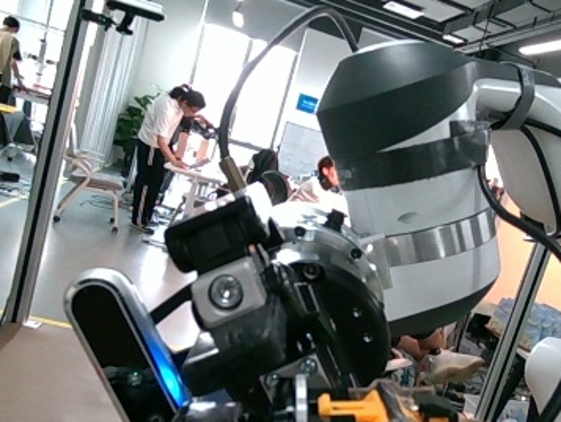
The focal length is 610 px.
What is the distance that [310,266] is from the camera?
0.830 ft

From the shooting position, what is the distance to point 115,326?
0.246m

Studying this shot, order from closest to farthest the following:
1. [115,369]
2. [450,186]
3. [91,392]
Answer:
1. [115,369]
2. [450,186]
3. [91,392]

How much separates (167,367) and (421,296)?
0.570ft

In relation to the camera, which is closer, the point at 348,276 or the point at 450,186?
the point at 348,276

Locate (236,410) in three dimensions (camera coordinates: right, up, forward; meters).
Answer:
(-0.010, -0.046, 0.140)

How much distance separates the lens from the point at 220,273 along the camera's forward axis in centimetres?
23.1

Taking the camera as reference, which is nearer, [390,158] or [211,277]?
[211,277]

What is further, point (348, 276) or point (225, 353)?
point (348, 276)

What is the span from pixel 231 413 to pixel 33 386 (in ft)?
3.778

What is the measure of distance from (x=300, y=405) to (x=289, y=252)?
0.122m

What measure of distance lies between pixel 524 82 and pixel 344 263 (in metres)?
0.324

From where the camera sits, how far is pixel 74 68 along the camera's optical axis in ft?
4.419

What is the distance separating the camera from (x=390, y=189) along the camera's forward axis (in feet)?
1.188

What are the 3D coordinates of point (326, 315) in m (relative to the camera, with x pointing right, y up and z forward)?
(0.019, -0.044, 0.254)

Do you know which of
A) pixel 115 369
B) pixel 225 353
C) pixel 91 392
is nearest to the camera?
pixel 225 353

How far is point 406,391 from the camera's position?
0.148 m

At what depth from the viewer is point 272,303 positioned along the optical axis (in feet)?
0.758

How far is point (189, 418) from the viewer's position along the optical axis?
13.7cm

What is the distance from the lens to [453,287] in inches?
14.14

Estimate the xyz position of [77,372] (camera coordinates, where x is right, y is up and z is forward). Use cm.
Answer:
(-40.5, -32.7, 126.5)

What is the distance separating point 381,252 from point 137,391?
0.172 m

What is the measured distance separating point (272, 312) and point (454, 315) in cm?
17.8
